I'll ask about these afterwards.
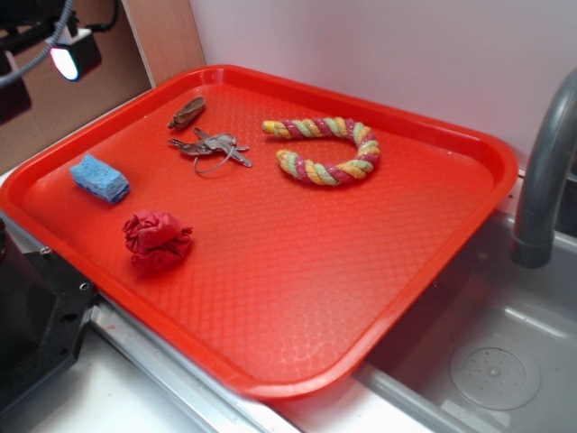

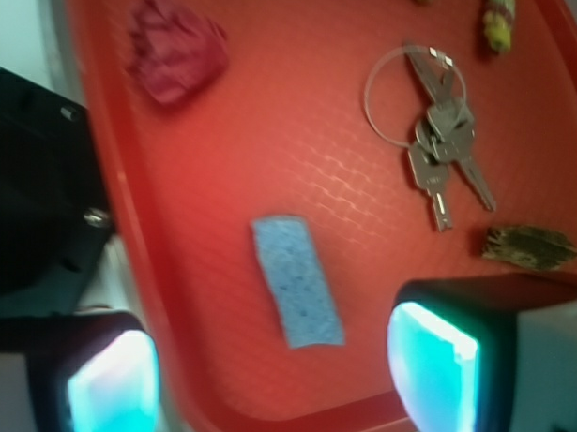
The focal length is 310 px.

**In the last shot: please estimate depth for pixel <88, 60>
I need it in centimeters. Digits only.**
15.7

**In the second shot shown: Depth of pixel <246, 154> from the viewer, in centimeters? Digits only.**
17.0

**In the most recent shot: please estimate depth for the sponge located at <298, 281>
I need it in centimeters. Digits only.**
15.0

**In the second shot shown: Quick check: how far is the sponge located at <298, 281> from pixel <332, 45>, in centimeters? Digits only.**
13.0

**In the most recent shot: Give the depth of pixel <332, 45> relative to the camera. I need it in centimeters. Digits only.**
17.1

